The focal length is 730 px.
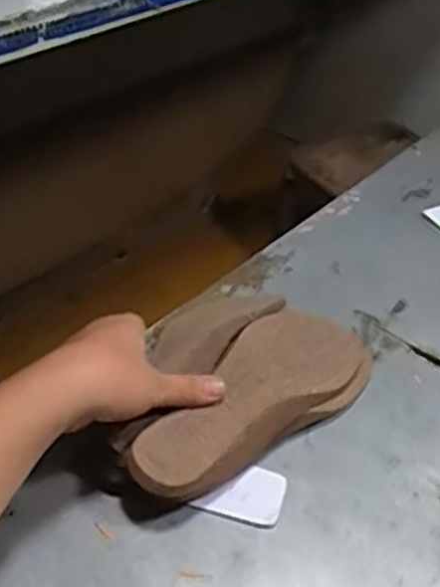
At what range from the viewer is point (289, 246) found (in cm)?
85.1

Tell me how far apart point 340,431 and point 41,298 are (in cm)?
97.0

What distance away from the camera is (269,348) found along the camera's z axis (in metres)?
0.642

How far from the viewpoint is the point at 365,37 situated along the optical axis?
1.723m

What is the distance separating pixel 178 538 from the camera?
55.7 cm

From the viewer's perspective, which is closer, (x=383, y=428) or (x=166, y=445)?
(x=166, y=445)

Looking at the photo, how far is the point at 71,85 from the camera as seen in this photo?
1.200m

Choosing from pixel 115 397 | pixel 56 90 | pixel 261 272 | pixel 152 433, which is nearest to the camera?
pixel 115 397

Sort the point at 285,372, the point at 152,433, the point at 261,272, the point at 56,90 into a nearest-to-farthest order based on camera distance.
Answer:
the point at 152,433 → the point at 285,372 → the point at 261,272 → the point at 56,90

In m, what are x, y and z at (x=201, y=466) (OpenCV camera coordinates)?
(-0.014, 0.127, 0.553)

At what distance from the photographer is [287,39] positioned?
174.2 cm

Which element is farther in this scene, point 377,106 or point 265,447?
point 377,106

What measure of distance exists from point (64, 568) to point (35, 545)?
0.102 ft

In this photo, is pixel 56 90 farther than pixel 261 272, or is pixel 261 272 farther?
pixel 56 90

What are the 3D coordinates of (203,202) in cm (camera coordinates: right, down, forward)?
(-3.8, -21.1, 168.5)

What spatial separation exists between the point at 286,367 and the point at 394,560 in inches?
6.61

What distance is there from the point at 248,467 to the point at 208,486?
42 millimetres

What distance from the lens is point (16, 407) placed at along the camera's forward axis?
1.544ft

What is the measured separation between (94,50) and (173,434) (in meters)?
0.806

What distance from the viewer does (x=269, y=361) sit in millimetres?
634

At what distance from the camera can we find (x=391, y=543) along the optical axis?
1.858 feet

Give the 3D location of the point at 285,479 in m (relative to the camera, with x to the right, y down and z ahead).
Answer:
(0.051, 0.147, 0.600)

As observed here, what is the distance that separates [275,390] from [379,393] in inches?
4.50
